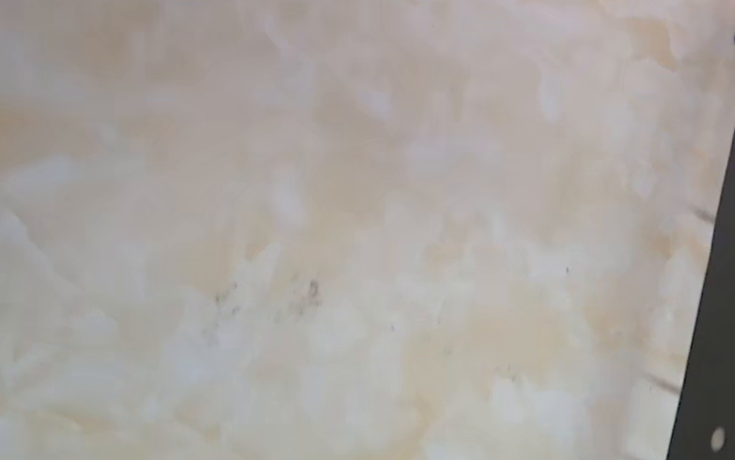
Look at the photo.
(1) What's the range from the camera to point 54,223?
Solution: 28.1 centimetres
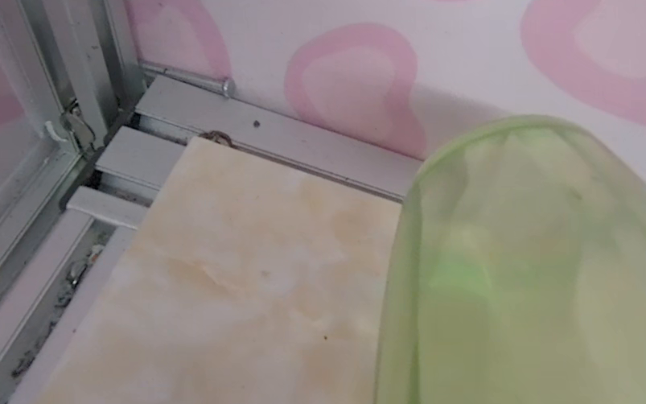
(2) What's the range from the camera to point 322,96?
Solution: 23.0 centimetres
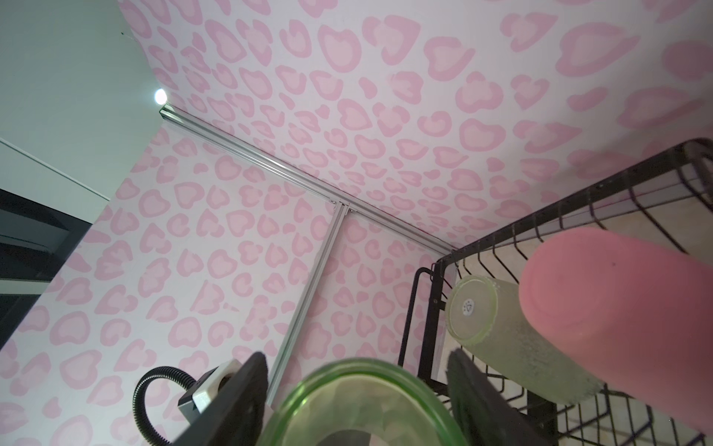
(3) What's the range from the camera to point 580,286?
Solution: 12.2 centimetres
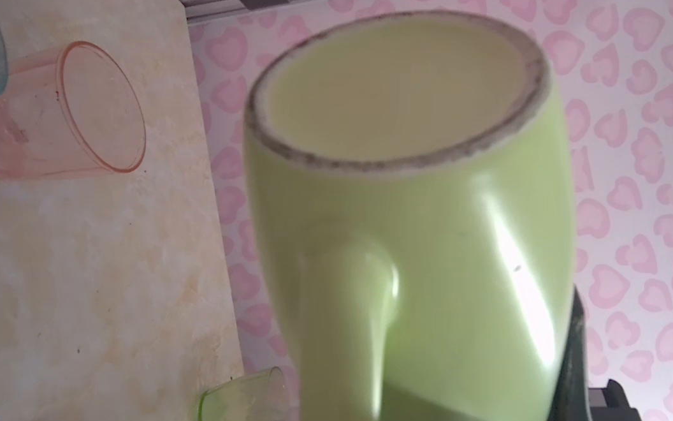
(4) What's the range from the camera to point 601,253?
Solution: 68.9 centimetres
